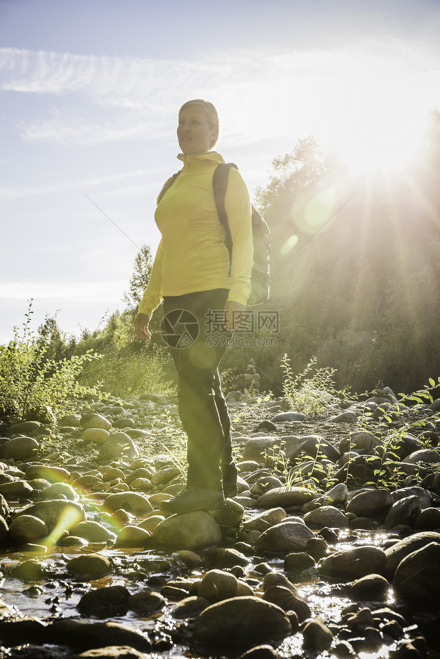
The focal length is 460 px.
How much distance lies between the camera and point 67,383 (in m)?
5.23

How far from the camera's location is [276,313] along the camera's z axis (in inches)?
675

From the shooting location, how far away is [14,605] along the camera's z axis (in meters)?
1.64

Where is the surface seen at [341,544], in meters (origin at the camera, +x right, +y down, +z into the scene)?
(0.65, 1.15, 2.45)

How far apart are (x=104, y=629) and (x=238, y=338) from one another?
12060 mm

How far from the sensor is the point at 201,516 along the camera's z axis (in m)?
2.50

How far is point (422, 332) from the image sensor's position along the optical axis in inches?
504

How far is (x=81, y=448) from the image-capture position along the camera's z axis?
480 cm

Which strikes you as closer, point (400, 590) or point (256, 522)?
point (400, 590)

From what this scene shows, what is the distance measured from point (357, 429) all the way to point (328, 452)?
3.39ft

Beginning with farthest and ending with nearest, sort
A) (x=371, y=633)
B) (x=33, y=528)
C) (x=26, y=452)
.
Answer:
1. (x=26, y=452)
2. (x=33, y=528)
3. (x=371, y=633)

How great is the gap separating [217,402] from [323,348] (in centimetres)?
1108

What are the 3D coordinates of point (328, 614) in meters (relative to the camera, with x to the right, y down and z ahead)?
(0.40, 1.04, 1.68)

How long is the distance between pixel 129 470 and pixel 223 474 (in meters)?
1.37

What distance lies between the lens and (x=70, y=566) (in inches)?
79.2

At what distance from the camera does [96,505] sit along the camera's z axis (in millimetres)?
3068

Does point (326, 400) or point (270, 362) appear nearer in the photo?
point (326, 400)

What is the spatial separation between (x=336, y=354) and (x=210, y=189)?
433 inches

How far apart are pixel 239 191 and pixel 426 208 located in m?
18.3

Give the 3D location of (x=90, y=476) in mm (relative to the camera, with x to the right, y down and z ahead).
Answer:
(-1026, 1169, 3646)

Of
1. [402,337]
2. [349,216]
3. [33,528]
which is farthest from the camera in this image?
[349,216]

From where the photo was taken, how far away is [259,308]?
18.0m

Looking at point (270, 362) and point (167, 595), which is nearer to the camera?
point (167, 595)
